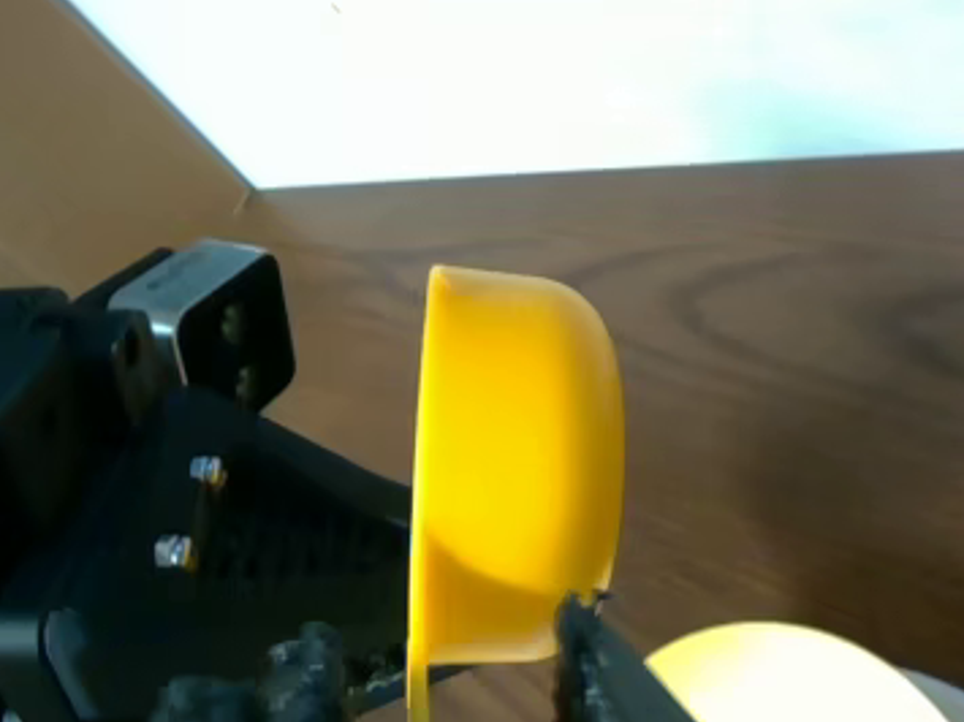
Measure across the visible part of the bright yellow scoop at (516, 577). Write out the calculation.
Real span ≈ 2.9 cm
Edges: (411, 573), (607, 582)
Apparent span = sqrt((607 - 411)^2 + (582 - 573)^2) = 196 px
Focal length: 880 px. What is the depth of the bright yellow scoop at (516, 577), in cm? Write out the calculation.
Distance = focal length * real span / apparent span = 880 * 2.9 / 196 = 13.0 cm
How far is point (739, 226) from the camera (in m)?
0.486
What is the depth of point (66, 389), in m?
0.148
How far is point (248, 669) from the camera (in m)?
0.138
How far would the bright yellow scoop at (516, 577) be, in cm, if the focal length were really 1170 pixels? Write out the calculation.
Distance = focal length * real span / apparent span = 1170 * 2.9 / 196 = 17.3 cm
